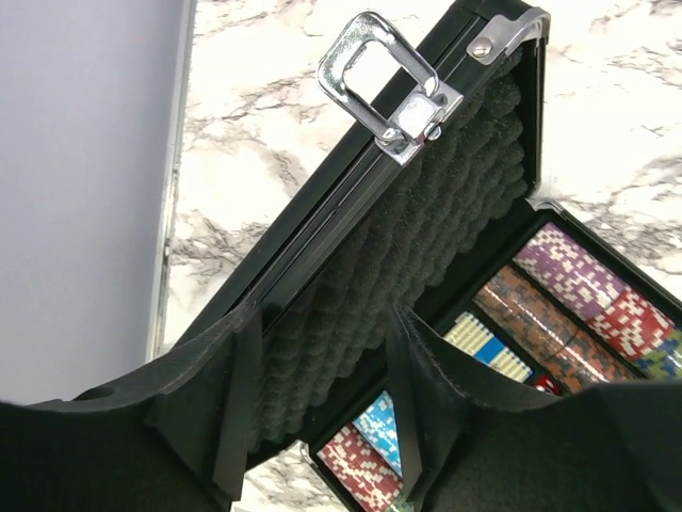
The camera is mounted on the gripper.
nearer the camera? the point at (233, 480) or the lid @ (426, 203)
The point at (233, 480)

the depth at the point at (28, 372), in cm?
37.5 centimeters

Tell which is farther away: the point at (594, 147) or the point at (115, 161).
The point at (115, 161)

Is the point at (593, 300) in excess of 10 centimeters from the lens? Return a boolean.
True

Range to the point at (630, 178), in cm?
32.1 centimeters

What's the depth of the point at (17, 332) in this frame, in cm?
36.3 centimeters

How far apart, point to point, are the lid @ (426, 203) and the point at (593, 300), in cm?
17.2 centimeters

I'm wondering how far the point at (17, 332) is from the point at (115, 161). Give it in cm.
18.8 centimeters

